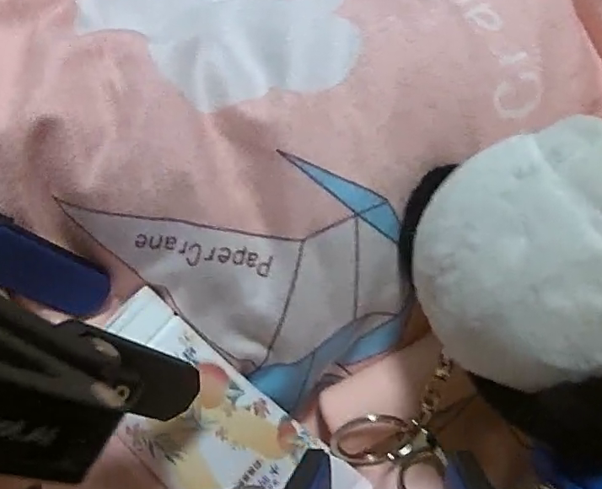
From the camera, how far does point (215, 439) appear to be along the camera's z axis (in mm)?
205

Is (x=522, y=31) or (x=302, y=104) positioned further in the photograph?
(x=522, y=31)

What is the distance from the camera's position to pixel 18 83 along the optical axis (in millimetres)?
202

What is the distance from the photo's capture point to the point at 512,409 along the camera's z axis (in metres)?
0.172

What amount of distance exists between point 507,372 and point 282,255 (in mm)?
84

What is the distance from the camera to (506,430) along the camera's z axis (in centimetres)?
22.4

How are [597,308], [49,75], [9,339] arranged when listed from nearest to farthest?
[9,339], [597,308], [49,75]

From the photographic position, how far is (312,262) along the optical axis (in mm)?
214

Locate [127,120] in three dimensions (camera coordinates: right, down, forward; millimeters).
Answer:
(-57, -41, 201)

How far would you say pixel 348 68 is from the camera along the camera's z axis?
220mm

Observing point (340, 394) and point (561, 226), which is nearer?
point (561, 226)

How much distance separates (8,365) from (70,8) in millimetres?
183

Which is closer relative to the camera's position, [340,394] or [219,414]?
[219,414]

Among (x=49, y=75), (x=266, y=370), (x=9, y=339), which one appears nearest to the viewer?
(x=9, y=339)

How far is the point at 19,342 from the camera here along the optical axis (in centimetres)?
10.6

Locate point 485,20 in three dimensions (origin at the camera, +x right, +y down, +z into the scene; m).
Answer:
(0.072, -0.093, 0.239)

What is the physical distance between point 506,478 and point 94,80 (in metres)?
0.204

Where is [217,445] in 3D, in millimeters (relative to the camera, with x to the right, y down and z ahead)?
(-29, 67, 205)

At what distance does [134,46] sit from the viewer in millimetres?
215

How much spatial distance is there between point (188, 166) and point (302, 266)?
0.167 feet

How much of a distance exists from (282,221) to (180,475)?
3.61 inches

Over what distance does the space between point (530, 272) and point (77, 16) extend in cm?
19.4

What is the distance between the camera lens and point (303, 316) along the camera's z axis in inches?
8.58
